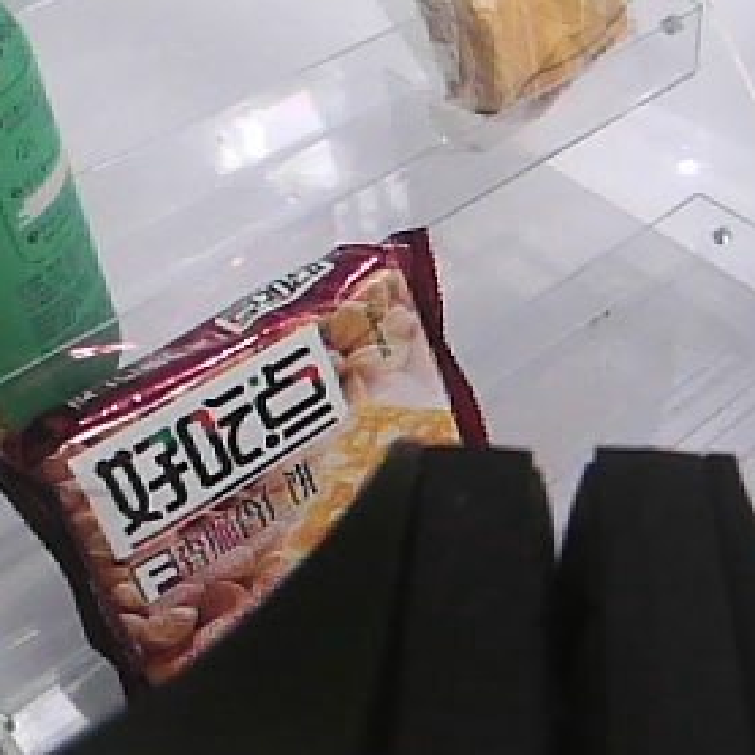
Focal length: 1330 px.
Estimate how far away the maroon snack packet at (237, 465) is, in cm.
39.2
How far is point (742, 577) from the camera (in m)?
0.10
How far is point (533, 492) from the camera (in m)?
0.11
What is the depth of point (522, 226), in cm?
62.8
